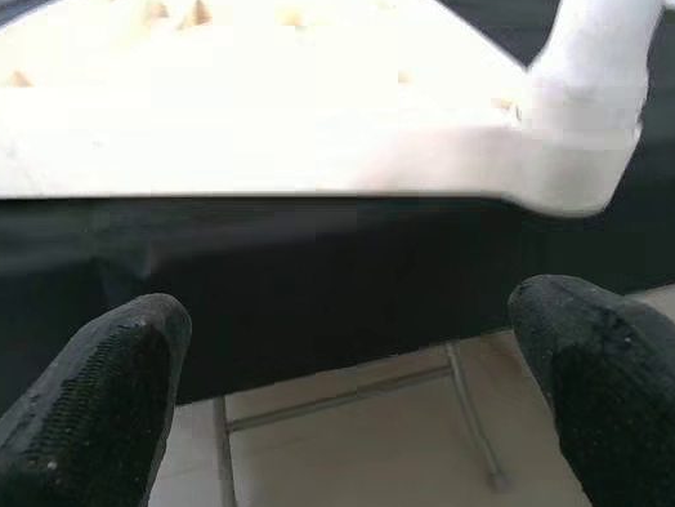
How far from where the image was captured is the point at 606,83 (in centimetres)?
25.4

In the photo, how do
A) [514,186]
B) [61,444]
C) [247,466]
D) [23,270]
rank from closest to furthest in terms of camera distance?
[61,444] < [23,270] < [514,186] < [247,466]

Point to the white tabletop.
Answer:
(264,156)

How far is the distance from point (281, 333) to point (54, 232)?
11.8 cm

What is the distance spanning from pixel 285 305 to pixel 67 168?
12.8 cm

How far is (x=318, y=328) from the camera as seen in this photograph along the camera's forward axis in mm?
272

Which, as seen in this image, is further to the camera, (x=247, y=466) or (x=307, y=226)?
(x=247, y=466)

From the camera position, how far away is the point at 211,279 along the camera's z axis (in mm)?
242

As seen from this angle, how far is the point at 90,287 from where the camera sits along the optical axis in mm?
227

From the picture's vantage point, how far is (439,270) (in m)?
0.279

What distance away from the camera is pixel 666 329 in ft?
0.237

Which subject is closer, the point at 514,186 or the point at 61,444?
the point at 61,444

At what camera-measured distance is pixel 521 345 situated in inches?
3.89

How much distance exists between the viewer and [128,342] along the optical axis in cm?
7.6

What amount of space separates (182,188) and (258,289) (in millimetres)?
69

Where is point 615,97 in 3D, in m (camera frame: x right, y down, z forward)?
(0.133, -0.075, 0.256)

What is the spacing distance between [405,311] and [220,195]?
0.380 ft

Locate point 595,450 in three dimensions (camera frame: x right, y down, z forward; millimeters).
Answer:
(36, 28, 75)
